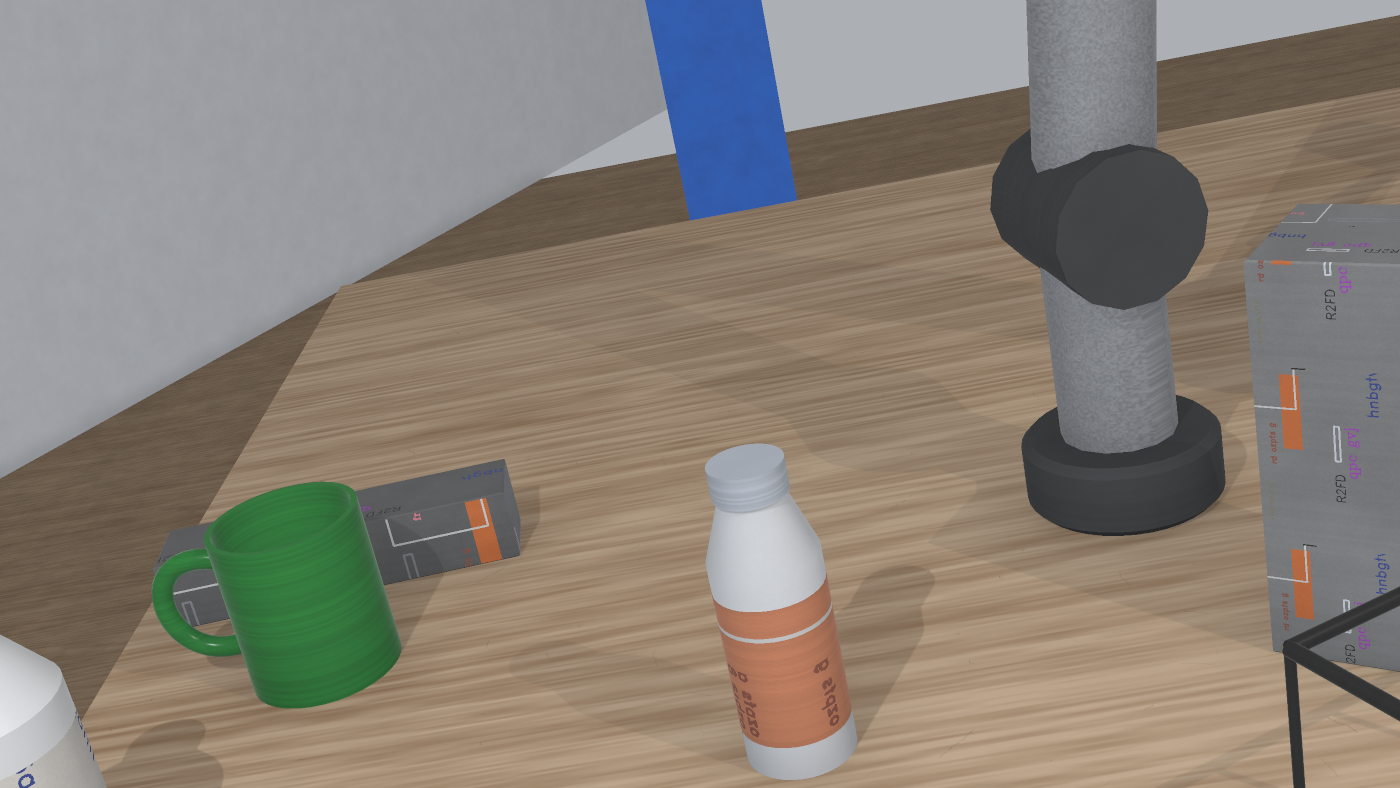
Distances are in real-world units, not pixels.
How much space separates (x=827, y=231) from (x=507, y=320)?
0.251 meters

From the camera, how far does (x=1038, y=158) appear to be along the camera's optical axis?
0.752 meters

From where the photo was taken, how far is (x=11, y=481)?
142.38 inches

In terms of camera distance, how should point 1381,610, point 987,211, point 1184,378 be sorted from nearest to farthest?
point 1381,610 < point 1184,378 < point 987,211

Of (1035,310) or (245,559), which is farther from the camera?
(1035,310)

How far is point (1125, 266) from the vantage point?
2.424 feet

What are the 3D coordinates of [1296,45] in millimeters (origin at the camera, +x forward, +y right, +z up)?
(4854, 1696, 991)

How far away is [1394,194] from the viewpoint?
112.8 cm

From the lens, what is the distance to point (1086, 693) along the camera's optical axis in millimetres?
678

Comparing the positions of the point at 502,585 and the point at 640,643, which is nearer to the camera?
the point at 640,643

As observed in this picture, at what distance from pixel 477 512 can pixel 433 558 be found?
0.035 metres

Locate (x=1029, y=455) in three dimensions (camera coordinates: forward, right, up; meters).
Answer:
(0.807, 0.156, -0.029)

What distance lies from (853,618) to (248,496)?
436 mm

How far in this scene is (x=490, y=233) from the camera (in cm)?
467.7

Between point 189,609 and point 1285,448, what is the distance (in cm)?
54.7

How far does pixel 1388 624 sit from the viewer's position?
0.644 m

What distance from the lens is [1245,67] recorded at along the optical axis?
4.743 meters
